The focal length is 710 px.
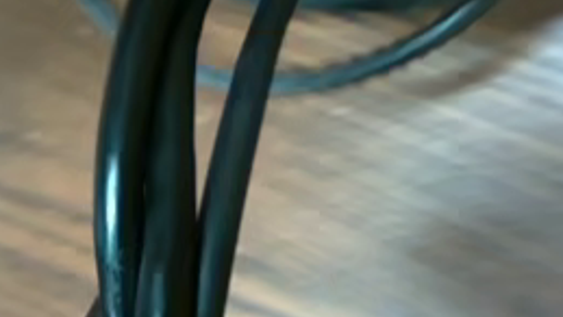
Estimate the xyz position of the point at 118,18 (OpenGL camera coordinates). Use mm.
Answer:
(-53, 45, -221)

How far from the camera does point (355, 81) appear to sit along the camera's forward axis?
190 mm

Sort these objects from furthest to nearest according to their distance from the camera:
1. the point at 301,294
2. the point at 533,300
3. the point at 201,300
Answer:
1. the point at 301,294
2. the point at 533,300
3. the point at 201,300

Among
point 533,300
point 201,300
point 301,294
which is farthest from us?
point 301,294

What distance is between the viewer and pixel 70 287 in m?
0.233

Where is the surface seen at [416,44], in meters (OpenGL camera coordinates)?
(0.033, 0.028, -0.178)

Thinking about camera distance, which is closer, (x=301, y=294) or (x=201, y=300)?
(x=201, y=300)

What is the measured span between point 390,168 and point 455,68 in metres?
0.030

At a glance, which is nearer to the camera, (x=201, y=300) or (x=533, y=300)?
(x=201, y=300)

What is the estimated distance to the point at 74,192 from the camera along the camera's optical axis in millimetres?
231

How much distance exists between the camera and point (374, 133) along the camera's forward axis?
188 mm

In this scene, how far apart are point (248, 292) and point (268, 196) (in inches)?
1.09

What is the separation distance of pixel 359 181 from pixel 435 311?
0.036m

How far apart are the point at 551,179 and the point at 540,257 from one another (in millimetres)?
18

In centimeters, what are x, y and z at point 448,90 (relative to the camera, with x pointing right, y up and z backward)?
(4.0, 1.7, -18.0)

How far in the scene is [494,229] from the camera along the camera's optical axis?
6.99 inches

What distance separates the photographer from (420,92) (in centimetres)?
18.3

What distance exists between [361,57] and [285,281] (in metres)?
0.064

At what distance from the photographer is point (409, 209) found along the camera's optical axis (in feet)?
0.608

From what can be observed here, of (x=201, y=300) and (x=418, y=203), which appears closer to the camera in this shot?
(x=201, y=300)

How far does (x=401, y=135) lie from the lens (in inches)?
7.31

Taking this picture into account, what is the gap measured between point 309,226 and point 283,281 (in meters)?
0.017

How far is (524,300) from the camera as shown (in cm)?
17.6
